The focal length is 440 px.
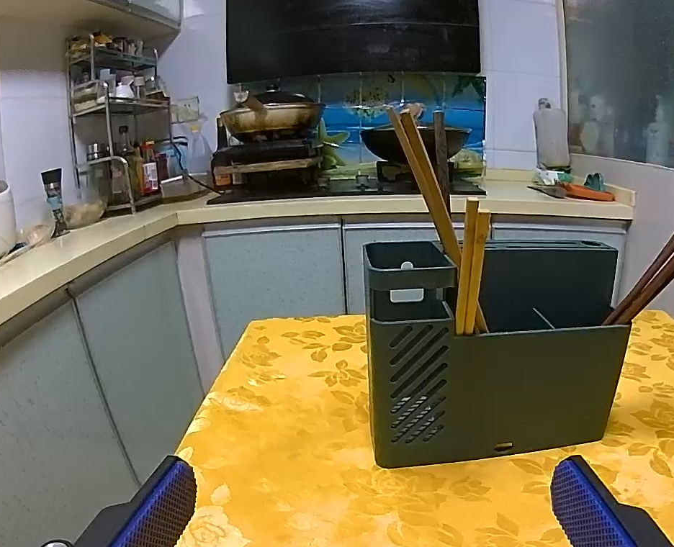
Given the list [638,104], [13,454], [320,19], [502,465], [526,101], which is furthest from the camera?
[526,101]

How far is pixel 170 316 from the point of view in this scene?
1.10m

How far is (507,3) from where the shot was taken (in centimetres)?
133.4

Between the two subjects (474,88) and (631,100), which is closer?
(631,100)

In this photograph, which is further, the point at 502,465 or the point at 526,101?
the point at 526,101

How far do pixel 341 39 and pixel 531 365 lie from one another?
52.94 inches

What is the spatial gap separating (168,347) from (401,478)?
0.90 m

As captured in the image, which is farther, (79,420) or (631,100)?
(631,100)

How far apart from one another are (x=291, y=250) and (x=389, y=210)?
0.26m

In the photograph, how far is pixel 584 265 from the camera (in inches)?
12.67

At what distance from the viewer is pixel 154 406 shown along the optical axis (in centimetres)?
96.7

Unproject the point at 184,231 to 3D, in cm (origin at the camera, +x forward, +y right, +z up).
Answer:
(112.7, -40.1, 11.9)

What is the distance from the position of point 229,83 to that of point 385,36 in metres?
0.54

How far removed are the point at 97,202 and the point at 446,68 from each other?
1.16 meters

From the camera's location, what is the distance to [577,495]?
0.259 feet

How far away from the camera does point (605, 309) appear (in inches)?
13.03

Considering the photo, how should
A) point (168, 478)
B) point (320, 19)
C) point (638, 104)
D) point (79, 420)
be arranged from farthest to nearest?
point (320, 19) > point (638, 104) > point (79, 420) > point (168, 478)

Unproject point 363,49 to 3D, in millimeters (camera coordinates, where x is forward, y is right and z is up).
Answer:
(1338, 73, 747)

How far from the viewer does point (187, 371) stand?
3.863 ft

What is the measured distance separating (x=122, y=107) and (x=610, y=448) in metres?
1.52

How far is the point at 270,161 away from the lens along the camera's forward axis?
1.18m

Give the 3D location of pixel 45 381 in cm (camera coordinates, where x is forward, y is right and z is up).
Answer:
(60.8, -49.0, -15.7)

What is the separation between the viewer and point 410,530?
0.26m
